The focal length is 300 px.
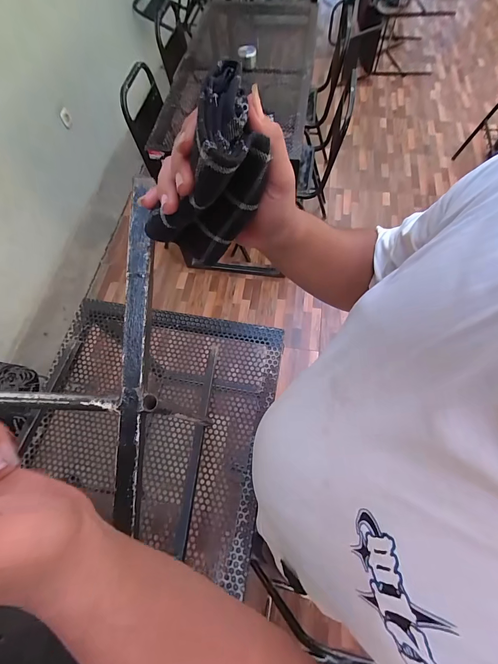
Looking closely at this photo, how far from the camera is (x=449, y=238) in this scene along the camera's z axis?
0.244 metres

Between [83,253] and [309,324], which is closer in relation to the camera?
[309,324]

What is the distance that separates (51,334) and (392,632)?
75.13 inches

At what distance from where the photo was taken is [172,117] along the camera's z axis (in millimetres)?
1255

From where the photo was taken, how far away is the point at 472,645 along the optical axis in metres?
0.139

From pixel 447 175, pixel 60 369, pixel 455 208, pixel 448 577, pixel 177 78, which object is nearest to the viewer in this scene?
pixel 448 577

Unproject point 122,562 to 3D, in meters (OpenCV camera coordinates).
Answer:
(-0.075, 0.136, 0.180)

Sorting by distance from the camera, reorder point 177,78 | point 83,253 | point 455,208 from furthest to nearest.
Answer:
1. point 83,253
2. point 177,78
3. point 455,208

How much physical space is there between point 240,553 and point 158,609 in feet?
1.690

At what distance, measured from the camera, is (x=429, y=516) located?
170 mm

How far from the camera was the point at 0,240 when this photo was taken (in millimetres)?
1551

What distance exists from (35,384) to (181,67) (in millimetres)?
1519

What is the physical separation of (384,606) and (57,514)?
0.631ft

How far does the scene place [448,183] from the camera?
200.9cm

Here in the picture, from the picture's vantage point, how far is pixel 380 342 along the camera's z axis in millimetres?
256

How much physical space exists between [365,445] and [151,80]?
166.4cm

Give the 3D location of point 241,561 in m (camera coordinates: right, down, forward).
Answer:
(-0.015, 0.460, 0.610)

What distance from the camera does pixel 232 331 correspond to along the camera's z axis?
32.25 inches

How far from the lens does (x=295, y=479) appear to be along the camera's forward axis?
0.317m

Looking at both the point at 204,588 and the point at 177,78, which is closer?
the point at 204,588

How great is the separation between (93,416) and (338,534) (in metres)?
0.689

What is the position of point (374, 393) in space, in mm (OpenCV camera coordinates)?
(101, 49, 244)

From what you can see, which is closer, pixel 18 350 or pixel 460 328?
pixel 460 328
